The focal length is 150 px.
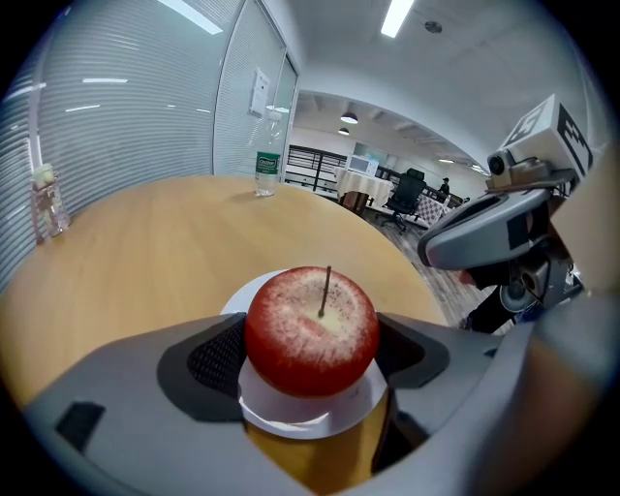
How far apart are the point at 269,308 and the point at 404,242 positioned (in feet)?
8.431

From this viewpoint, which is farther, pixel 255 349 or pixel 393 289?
pixel 393 289

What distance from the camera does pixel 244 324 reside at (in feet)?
0.274

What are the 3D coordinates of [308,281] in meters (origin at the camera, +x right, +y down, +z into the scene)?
(-0.001, 0.022, 0.089)

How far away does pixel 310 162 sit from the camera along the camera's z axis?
3047 millimetres

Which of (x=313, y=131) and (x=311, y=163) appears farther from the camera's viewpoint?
(x=313, y=131)

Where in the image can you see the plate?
(290, 416)

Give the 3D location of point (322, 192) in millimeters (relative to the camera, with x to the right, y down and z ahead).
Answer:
(274, -1205, 3114)

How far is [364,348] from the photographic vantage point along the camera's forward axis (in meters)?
0.067

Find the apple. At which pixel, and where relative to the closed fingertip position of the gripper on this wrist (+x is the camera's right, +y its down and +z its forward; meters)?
(311, 329), offset (-0.007, -0.011, -0.042)

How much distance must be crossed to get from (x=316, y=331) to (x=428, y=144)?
591.5 centimetres

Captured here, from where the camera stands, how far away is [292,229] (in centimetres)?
26.9

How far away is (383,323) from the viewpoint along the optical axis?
0.260 feet

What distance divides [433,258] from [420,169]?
18.516 ft

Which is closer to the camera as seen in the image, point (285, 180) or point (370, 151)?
point (285, 180)

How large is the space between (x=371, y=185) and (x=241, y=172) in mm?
1661

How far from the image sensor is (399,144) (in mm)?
3527

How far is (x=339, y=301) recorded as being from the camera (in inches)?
3.20

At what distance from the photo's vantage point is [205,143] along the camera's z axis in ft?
2.566
